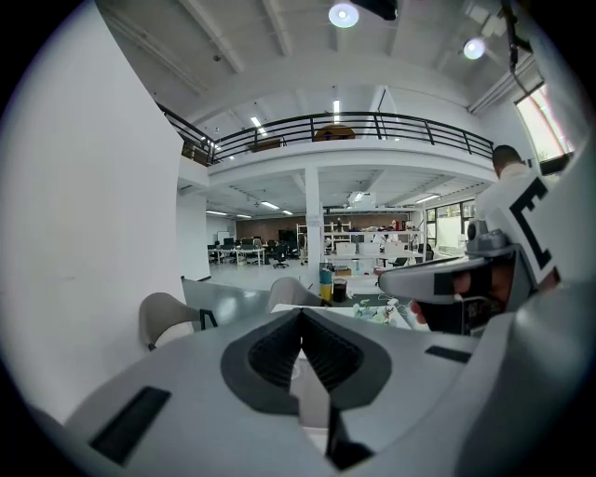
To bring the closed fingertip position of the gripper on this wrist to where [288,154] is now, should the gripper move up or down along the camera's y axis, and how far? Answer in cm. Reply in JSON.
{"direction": "up", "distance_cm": 159.6}

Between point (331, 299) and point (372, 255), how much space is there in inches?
41.65

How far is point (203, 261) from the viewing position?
4.138 metres

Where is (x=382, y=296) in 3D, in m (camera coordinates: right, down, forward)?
(1.518, 1.050, 2.185)

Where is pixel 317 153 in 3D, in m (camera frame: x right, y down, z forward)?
(0.367, -1.547, 2.340)

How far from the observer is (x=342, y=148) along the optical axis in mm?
2173

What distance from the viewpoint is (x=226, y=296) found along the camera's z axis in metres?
2.633

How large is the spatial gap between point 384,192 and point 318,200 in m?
3.527

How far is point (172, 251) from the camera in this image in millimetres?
867

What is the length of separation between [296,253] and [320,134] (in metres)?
4.567

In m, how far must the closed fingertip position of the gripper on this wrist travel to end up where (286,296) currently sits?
1.108

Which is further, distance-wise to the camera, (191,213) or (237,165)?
(191,213)

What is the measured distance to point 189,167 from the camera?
7.574ft

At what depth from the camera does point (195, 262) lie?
3802 millimetres

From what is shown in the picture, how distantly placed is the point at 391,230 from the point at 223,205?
586.1 cm

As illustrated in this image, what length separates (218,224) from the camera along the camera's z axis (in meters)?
5.883

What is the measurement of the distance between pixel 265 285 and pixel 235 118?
635.4 centimetres

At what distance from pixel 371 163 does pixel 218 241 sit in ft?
20.099

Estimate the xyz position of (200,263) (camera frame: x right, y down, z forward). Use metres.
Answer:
(-3.107, 0.820, 4.016)

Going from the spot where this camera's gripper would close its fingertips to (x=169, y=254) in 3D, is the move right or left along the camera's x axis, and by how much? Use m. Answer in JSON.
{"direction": "left", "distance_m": 0.954}

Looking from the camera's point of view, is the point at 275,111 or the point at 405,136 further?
the point at 275,111

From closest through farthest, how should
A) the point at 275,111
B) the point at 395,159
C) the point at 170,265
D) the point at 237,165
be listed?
the point at 170,265, the point at 395,159, the point at 237,165, the point at 275,111

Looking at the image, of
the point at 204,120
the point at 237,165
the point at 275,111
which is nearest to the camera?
the point at 237,165

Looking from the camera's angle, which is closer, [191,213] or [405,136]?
[405,136]

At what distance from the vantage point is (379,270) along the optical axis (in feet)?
7.990

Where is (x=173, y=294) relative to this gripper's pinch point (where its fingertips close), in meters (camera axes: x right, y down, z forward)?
(-0.939, 0.379, 0.714)

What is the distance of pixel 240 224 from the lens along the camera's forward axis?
631.1 cm
